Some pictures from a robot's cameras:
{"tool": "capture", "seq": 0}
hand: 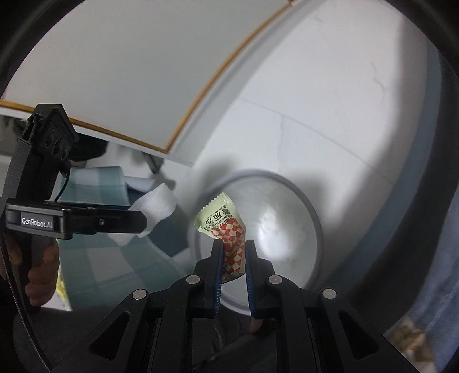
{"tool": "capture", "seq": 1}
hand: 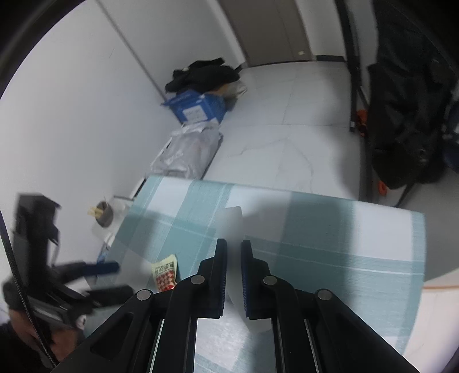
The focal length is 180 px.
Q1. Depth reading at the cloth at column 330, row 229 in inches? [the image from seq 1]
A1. 6.0

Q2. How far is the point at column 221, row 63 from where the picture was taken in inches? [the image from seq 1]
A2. 44.1

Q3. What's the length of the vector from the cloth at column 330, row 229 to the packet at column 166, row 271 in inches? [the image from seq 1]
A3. 7.4

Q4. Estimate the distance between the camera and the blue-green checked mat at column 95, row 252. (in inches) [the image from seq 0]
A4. 9.8

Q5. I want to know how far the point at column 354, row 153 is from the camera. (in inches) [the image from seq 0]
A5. 13.5

